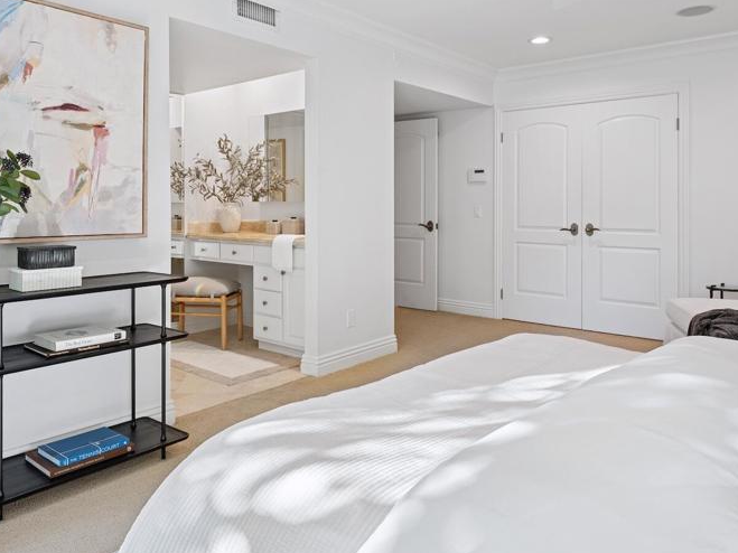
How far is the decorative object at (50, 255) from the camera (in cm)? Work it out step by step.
Edges: (16, 257), (75, 257)
Real size ≈ 23.4 cm
Apparent size = 75 - 16 = 59 px
Focal length ≈ 540 px
Depth = focal length * real size / apparent size = 540 * 23.4 / 59 = 214.2 cm
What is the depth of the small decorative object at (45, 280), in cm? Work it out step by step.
Edges: (9, 280), (82, 278)
Real size ≈ 28.8 cm
Apparent size = sqrt((82 - 9)^2 + (280 - 278)^2) = 73 px
Depth = focal length * real size / apparent size = 540 * 28.8 / 73 = 213.0 cm
